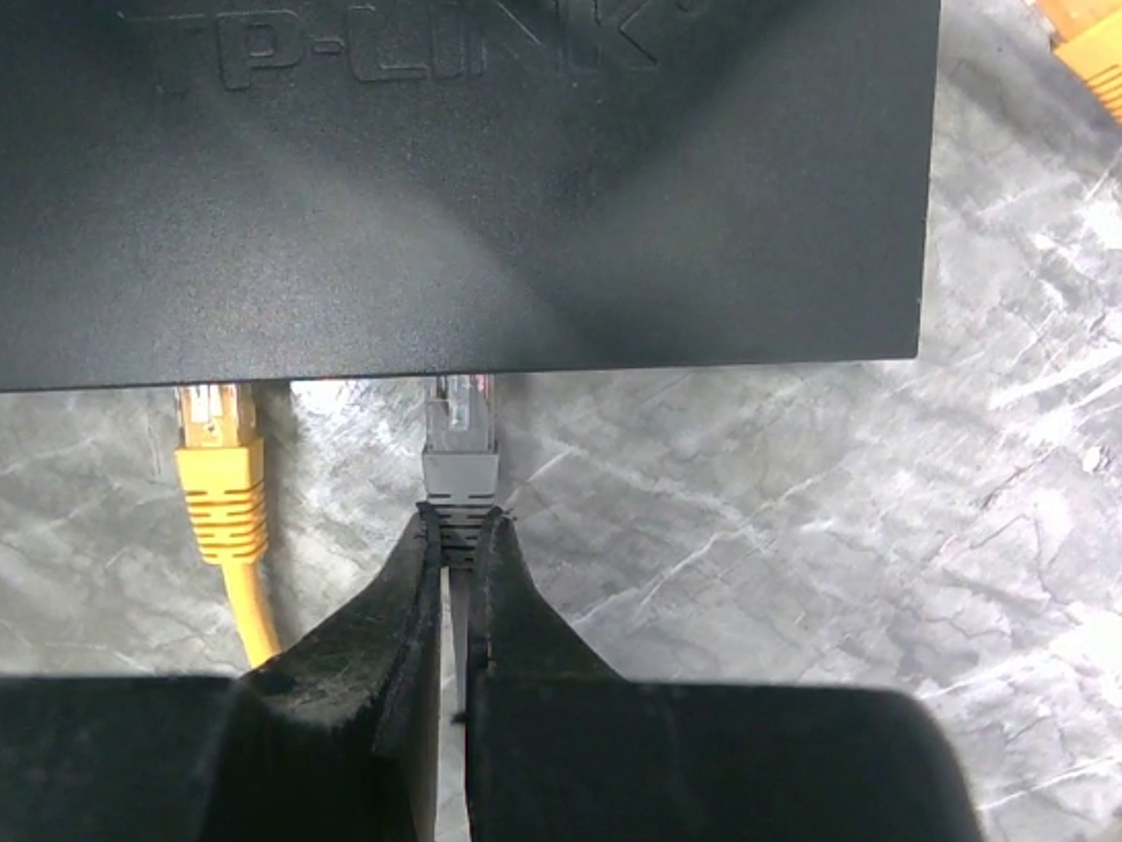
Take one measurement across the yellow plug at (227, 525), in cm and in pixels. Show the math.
Actual size ≈ 1.2 cm
Edges: (195, 528), (265, 522)
Size in the image = √((265 − 195)² + (528 − 522)²) = 70 px
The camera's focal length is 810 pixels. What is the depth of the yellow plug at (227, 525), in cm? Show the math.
Distance from the camera = focal length × actual size / size in the image = 810 × 1.2 / 70 = 13.9 cm
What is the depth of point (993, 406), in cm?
15.1
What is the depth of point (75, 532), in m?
0.16
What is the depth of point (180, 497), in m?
0.16
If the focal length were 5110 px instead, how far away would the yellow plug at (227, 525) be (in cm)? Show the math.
Distance from the camera = focal length × actual size / size in the image = 5110 × 1.2 / 70 = 87.6 cm
